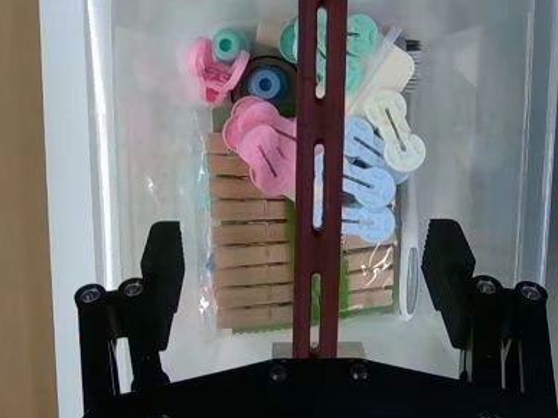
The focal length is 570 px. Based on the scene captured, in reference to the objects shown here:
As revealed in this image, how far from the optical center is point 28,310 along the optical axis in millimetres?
471

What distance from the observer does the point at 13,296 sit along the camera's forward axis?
0.469 metres

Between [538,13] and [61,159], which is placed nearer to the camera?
[538,13]

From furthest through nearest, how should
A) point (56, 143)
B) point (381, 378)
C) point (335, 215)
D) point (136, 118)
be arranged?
point (56, 143) → point (136, 118) → point (335, 215) → point (381, 378)

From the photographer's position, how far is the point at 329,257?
0.752 feet

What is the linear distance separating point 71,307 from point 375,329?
0.776 feet

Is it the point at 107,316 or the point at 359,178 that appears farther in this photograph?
the point at 359,178

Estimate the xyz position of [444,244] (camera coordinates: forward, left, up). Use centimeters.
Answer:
(16.9, -4.9, -1.0)

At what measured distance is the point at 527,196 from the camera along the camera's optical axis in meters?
0.253

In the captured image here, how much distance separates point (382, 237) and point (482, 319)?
222 millimetres

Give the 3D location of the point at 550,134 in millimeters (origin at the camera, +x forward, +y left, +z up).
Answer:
(241, -115, 32)

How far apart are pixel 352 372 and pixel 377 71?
27.5 cm

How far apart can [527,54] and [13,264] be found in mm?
410

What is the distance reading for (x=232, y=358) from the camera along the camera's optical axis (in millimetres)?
411

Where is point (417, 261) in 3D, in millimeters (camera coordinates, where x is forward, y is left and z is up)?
(410, -99, -37)

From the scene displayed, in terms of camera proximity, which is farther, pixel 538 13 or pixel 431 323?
pixel 431 323

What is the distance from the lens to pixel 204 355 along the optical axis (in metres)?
0.405

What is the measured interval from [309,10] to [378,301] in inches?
10.08

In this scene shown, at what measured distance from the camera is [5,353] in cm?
47.9

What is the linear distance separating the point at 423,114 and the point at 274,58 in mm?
110

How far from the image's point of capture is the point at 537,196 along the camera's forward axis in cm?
24.9

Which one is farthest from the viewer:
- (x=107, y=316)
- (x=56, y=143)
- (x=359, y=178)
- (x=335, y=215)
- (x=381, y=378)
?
(x=56, y=143)

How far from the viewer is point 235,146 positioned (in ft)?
1.176
